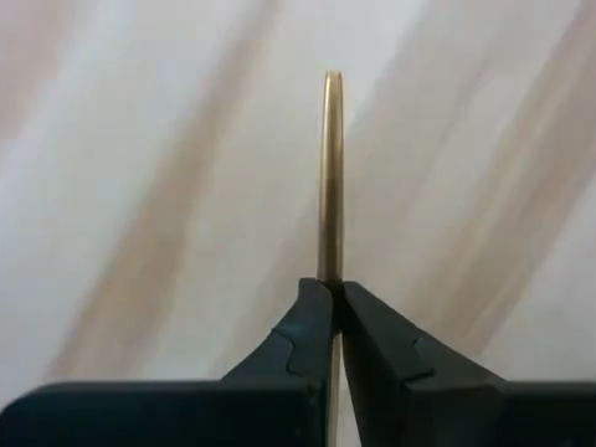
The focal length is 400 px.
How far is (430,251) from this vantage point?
13.3 centimetres

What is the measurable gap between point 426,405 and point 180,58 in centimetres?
11.4

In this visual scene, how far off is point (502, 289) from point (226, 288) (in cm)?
9.3

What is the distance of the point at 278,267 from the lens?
0.131 m

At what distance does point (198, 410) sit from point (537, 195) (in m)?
0.135

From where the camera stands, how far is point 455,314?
0.136 m

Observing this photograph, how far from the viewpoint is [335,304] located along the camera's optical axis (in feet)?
0.304

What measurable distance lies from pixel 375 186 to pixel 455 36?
53mm

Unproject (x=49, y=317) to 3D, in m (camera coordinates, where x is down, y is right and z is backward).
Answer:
(0.030, -0.081, -0.129)

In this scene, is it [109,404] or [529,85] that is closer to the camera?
[109,404]

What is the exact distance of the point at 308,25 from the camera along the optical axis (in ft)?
0.403

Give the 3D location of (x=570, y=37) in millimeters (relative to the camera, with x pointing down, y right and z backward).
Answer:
(-59, 87, -128)

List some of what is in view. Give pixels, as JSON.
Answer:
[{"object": "thin stem", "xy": [330, 268]}, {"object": "slim gold-toned utensil", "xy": [330, 174]}]

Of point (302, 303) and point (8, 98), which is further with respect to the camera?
point (8, 98)

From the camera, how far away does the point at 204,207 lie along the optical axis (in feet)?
0.419

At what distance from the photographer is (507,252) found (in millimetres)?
135

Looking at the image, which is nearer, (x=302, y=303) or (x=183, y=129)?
(x=302, y=303)

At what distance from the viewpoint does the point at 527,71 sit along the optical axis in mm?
128
